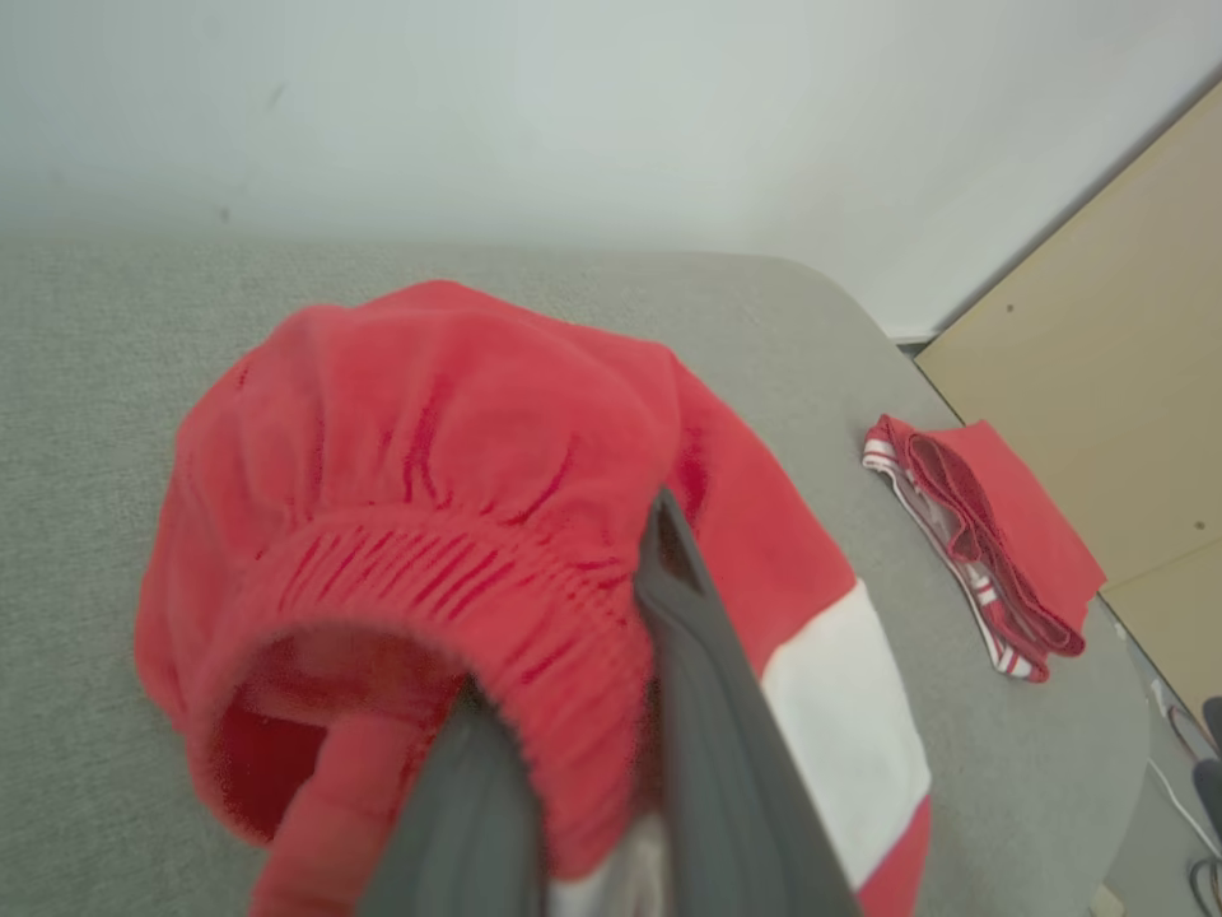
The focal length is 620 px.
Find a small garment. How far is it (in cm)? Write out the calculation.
Location: (1010, 545)
Edges: (928, 432), (1071, 655)
Size in the image = sqrt((1071 - 928)^2 + (655 - 432)^2) = 265 px
True size ≈ 15.3 cm
Depth = focal length * true size / size in the image = 620 * 15.3 / 265 = 35.8 cm
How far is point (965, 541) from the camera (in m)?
0.370
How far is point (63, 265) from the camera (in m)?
0.238
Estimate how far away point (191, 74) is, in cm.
34.8
